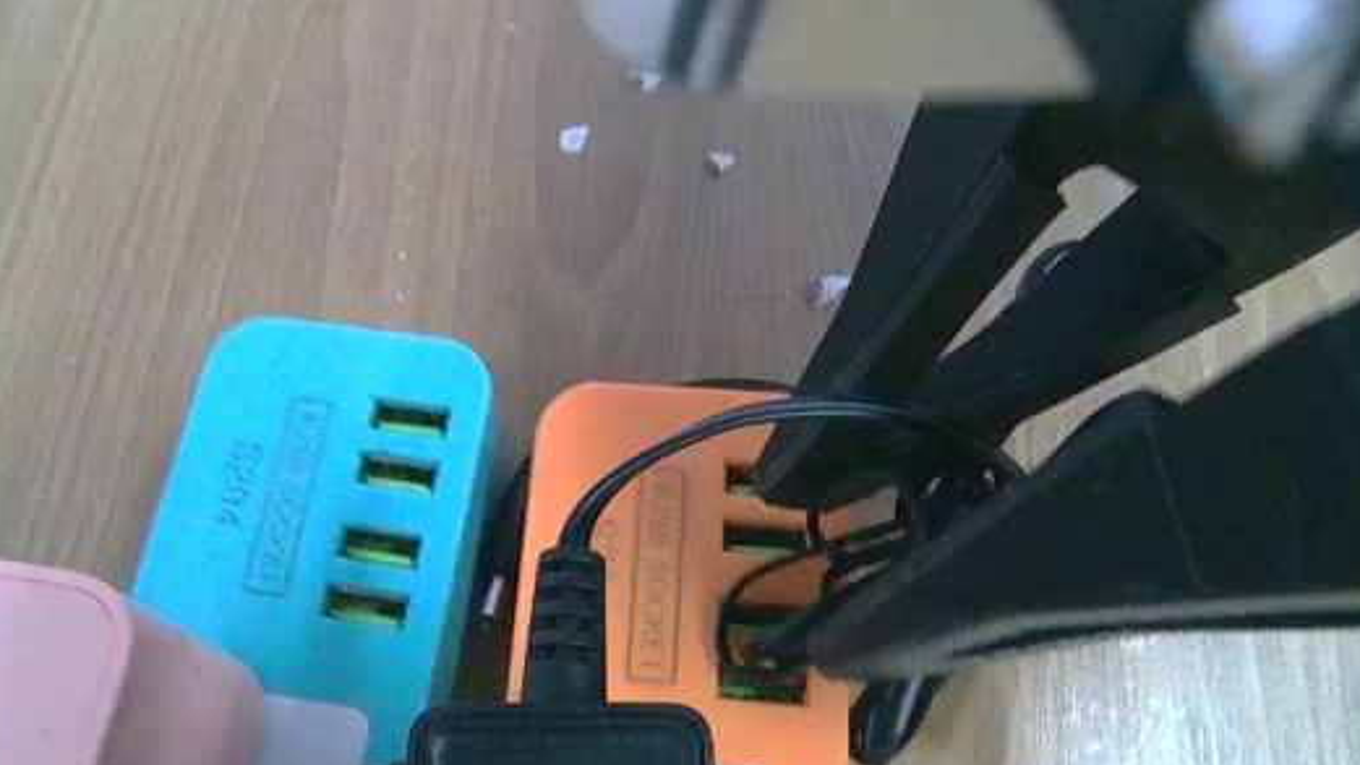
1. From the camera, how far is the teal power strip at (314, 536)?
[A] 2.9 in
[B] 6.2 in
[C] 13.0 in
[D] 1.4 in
[B]
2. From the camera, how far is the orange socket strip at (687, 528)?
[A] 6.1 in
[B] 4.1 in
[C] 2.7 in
[A]
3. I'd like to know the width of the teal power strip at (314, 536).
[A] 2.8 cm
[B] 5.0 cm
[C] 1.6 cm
[B]
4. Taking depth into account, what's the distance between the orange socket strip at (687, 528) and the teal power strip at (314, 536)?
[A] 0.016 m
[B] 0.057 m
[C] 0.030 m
[B]
